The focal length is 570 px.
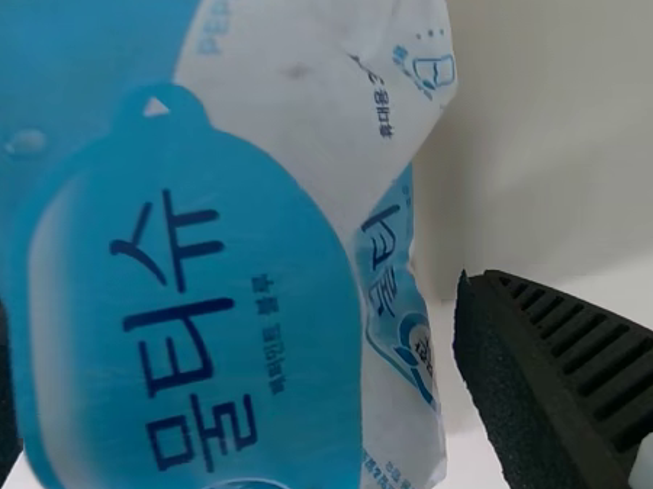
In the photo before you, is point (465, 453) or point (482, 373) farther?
point (465, 453)

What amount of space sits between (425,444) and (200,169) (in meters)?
0.070

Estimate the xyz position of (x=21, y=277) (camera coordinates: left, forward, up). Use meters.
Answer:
(0.037, 0.068, -0.004)

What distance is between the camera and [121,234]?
71mm

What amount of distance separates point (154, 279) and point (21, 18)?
3.7 cm

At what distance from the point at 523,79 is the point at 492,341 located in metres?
0.063

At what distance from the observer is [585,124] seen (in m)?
0.131

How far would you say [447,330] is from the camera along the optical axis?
0.473 feet

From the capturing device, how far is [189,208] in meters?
0.072

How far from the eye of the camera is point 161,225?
0.072 metres

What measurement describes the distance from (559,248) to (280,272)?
90mm

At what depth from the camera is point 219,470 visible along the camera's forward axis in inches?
3.12

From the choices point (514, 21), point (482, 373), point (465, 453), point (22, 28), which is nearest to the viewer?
point (22, 28)

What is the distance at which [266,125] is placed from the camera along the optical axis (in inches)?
2.85

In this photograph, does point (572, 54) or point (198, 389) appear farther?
point (572, 54)

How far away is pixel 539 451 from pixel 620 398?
0.013m

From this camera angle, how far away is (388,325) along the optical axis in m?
0.105

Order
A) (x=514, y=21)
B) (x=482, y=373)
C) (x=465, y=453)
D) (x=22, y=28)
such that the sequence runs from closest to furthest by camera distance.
(x=22, y=28) → (x=482, y=373) → (x=514, y=21) → (x=465, y=453)

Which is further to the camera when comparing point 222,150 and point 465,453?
point 465,453

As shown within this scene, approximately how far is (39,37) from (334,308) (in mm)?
51

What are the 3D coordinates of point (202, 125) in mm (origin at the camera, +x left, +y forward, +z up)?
(16, 71, 15)

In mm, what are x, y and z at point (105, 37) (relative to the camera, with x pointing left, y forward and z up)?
(28, 71, 26)

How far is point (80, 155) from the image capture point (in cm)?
6.5
